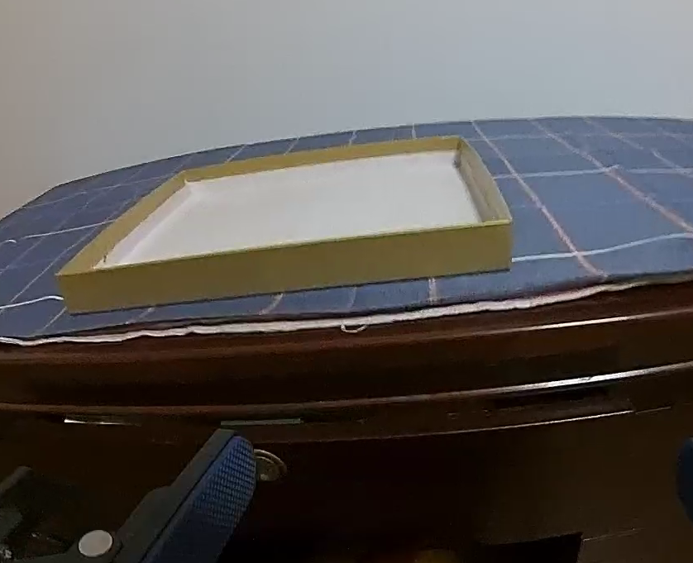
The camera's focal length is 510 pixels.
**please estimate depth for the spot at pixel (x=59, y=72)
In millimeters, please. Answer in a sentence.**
The range from the camera to the spot at pixel (x=59, y=72) is 771 millimeters.

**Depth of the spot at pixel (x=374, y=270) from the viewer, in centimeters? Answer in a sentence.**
Relative to the camera, the spot at pixel (x=374, y=270) sits at a depth of 30.3 centimeters.

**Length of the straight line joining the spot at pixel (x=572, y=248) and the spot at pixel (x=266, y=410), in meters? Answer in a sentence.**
As the crow flies, the spot at pixel (x=572, y=248) to the spot at pixel (x=266, y=410) is 0.213 meters.

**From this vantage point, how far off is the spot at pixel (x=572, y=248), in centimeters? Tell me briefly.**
The spot at pixel (x=572, y=248) sits 30.5 centimeters from the camera.

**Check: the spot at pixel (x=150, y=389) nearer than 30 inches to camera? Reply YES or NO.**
YES

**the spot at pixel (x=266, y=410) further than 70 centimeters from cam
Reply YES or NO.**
NO

